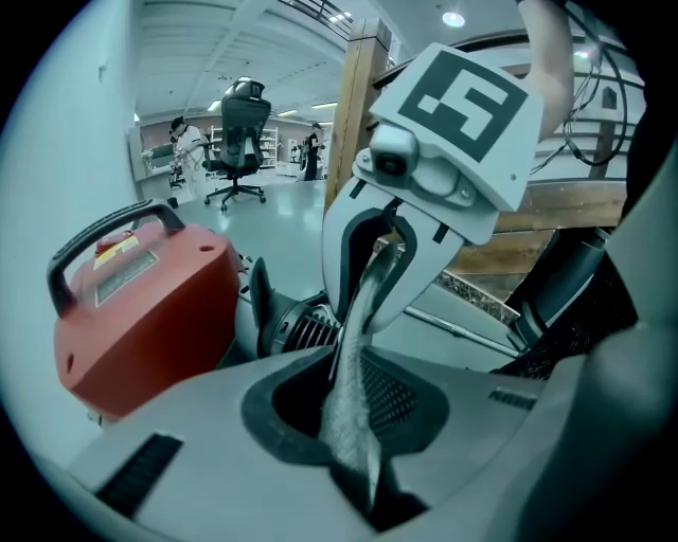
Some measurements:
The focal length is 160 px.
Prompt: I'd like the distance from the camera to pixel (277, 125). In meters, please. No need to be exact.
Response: 4.13 m

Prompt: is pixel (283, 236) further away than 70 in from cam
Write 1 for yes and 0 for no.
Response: 0

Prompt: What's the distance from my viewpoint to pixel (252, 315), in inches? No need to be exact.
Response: 4 in

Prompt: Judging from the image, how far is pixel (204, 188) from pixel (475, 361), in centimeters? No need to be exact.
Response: 298 cm

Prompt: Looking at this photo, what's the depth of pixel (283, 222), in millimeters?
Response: 1180 mm

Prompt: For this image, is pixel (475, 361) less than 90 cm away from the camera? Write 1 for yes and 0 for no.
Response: 1

